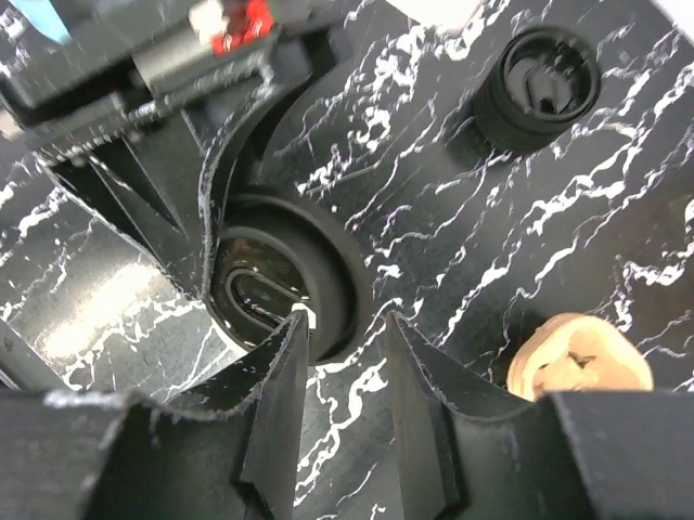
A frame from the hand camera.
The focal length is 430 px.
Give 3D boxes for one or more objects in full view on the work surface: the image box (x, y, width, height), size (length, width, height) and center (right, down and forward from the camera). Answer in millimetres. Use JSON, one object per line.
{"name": "black ribbed cylinder", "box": [472, 27, 129, 127], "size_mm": [95, 85, 82], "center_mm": [166, -150, 393]}

